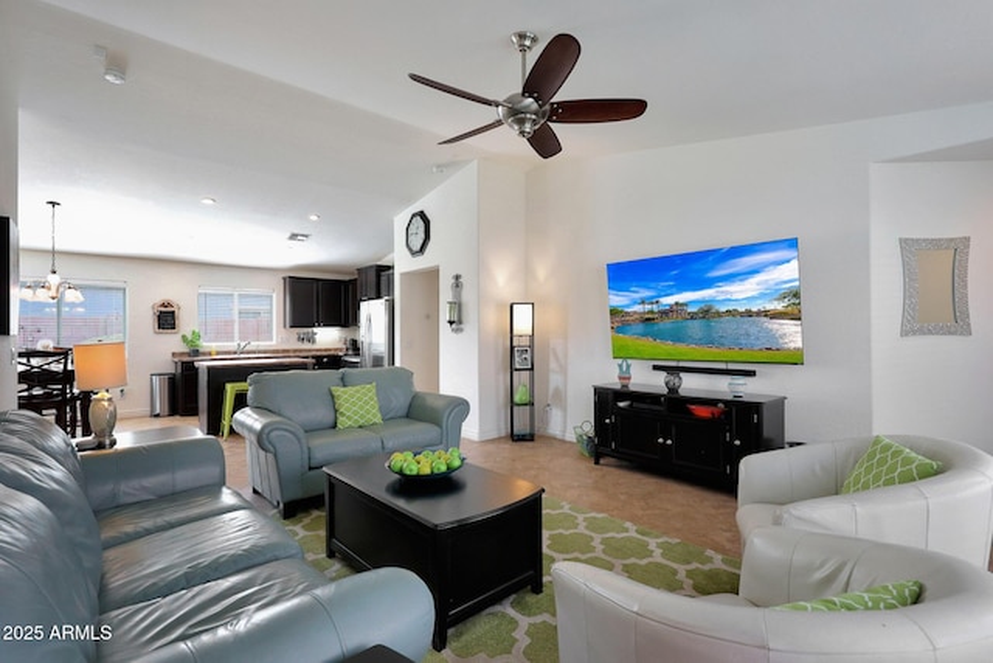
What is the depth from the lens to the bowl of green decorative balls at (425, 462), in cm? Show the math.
Edges: (385, 465), (465, 459)
True span parallel to the image plane ≈ 38.4 cm
Apparent span = √((465 - 385)² + (465 - 459)²) = 80 px
Focal length ≈ 480 px
Depth = focal length × true span / apparent span = 480 × 38.4 / 80 = 230.4 cm
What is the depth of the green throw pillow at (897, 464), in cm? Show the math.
Edges: (842, 486), (941, 468)
True span parallel to the image plane ≈ 37.4 cm
Apparent span = √((941 - 842)² + (486 - 468)²) = 101 px
Depth = focal length × true span / apparent span = 480 × 37.4 / 101 = 177.7 cm
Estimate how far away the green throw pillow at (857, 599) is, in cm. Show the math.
Edges: (775, 607), (922, 586)
True span parallel to the image plane ≈ 28.1 cm
Apparent span = √((922 - 775)² + (607 - 586)²) = 148 px
Depth = focal length × true span / apparent span = 480 × 28.1 / 148 = 91.1 cm
